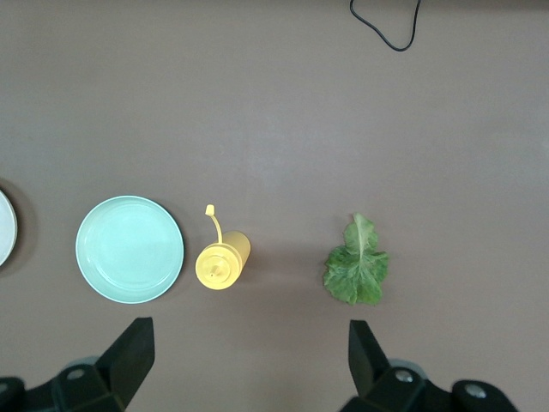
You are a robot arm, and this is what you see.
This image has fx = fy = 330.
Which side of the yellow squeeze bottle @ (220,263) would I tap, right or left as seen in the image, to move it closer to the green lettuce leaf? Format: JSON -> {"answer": "left"}
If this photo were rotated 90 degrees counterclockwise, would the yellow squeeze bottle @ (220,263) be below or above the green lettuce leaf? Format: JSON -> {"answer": "below"}
